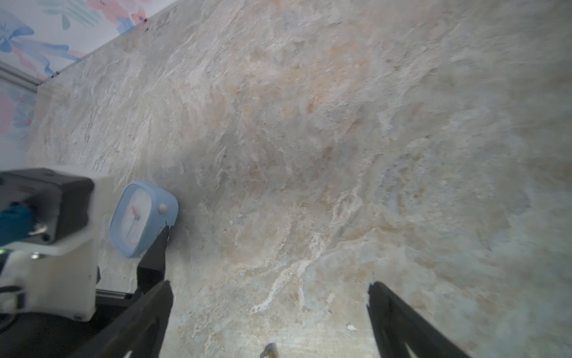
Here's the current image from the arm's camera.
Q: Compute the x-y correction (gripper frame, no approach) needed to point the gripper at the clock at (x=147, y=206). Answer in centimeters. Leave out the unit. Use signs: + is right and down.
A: [-17.3, 6.6]
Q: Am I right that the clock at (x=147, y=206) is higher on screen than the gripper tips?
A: yes
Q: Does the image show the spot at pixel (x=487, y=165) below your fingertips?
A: no
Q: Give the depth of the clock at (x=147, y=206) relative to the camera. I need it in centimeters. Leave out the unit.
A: 27.4
